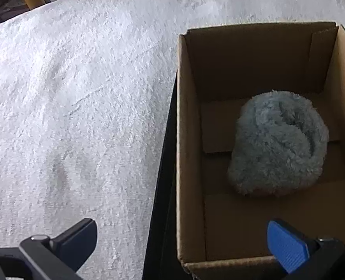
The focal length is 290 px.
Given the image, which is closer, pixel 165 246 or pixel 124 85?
pixel 165 246

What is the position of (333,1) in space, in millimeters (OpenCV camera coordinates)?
(263, -233, 386)

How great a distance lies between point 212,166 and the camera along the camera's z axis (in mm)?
251

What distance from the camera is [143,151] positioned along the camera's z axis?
0.961 ft

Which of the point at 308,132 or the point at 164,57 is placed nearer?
the point at 308,132

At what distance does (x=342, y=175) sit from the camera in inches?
8.56

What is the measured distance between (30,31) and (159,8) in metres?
0.30

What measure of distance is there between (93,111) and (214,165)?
0.18 m

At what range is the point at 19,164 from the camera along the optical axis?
335mm

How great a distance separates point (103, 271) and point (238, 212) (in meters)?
0.13

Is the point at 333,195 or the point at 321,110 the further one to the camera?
the point at 321,110

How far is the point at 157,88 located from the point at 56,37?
29.7 centimetres

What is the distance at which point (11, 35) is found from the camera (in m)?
0.58

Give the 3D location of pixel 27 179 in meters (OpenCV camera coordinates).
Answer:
(-0.175, 0.046, 0.316)

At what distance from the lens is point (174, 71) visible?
14.03 inches

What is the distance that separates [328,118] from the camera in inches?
9.67

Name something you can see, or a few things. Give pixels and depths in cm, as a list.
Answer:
- white fuzzy cover [31, 111]: 39.4 cm

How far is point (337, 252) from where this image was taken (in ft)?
0.26
